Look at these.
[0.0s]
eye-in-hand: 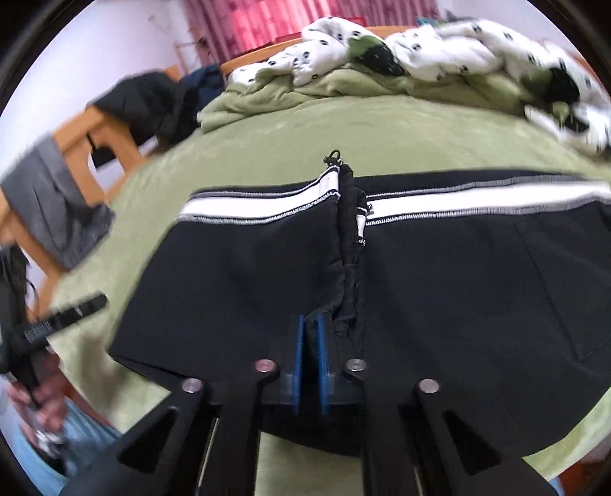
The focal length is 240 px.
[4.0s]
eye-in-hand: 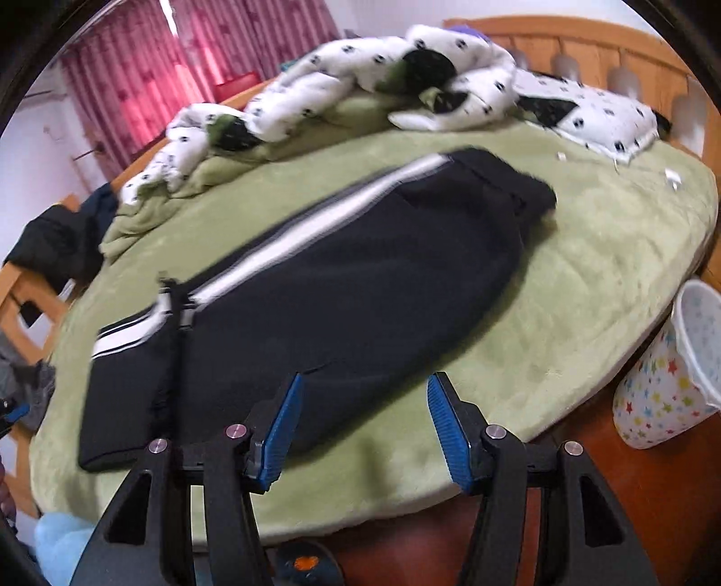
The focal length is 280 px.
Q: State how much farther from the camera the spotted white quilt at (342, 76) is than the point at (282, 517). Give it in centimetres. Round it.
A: 37
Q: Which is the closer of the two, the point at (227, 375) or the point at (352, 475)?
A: point at (352, 475)
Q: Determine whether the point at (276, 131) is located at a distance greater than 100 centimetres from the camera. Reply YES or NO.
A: NO.
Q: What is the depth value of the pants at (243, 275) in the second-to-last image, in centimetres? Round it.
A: 20
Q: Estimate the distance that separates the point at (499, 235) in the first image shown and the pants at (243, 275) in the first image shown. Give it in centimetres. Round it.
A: 24
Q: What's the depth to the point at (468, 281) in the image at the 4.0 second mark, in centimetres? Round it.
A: 21
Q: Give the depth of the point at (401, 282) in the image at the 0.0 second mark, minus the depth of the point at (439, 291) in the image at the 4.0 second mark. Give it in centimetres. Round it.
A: -5
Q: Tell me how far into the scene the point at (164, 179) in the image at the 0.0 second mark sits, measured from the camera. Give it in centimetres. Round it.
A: 54
